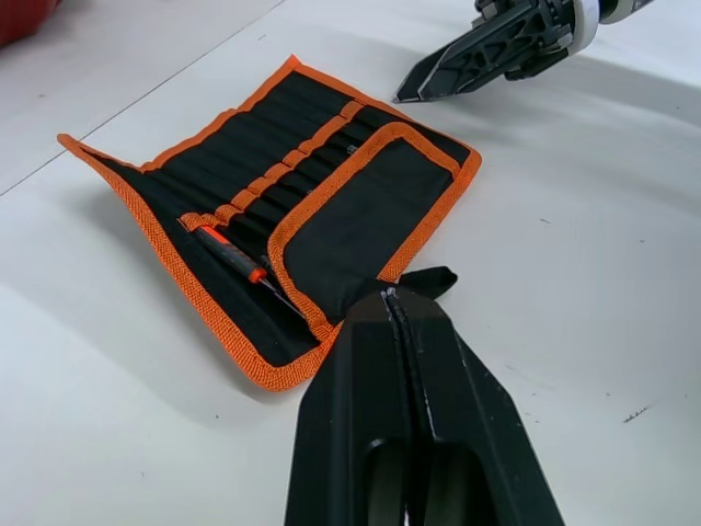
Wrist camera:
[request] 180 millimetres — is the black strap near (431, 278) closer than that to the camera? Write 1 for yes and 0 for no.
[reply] 0
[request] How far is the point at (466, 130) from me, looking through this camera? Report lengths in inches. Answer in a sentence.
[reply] The depth of the point at (466, 130) is 12.1 inches.
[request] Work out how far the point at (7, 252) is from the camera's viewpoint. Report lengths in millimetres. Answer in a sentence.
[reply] Along the camera's viewing axis, the point at (7, 252) is 224 millimetres out.
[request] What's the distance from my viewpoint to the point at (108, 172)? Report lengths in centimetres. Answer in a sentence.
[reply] In camera coordinates, the point at (108, 172) has a depth of 22.2 centimetres.
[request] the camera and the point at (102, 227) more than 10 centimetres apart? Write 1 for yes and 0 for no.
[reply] 1
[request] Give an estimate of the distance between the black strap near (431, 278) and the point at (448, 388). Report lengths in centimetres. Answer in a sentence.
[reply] The distance from the black strap near (431, 278) to the point at (448, 388) is 15.9 centimetres.
